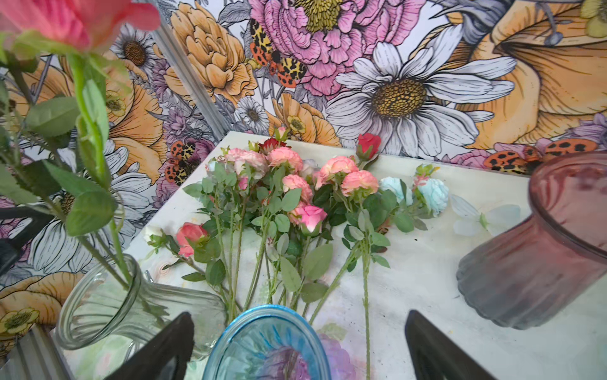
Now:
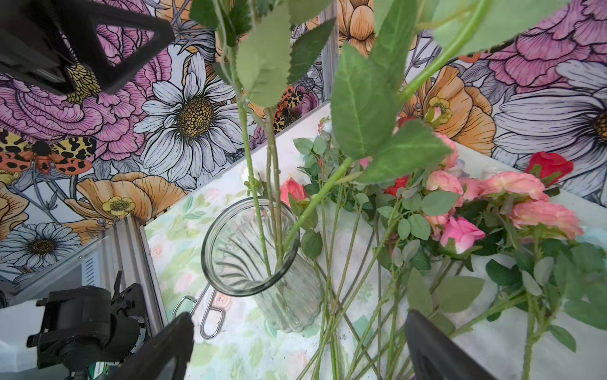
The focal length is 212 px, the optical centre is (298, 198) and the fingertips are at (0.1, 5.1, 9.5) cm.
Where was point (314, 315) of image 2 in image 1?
[220, 335]
